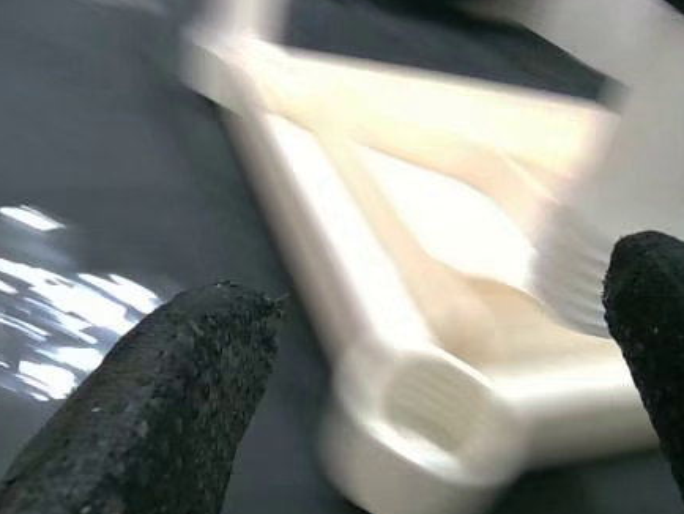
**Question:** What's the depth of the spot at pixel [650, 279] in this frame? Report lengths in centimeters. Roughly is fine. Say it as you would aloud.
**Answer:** Nine centimetres

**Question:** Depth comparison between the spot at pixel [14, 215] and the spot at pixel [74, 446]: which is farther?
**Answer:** The spot at pixel [14, 215]

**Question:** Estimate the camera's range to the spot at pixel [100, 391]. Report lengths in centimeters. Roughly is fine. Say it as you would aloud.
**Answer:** Seven centimetres

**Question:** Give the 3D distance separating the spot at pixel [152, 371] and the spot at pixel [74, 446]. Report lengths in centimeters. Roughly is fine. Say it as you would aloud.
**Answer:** One centimetre

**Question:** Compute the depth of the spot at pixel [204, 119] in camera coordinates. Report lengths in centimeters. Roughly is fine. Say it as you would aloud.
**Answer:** Forty-six centimetres

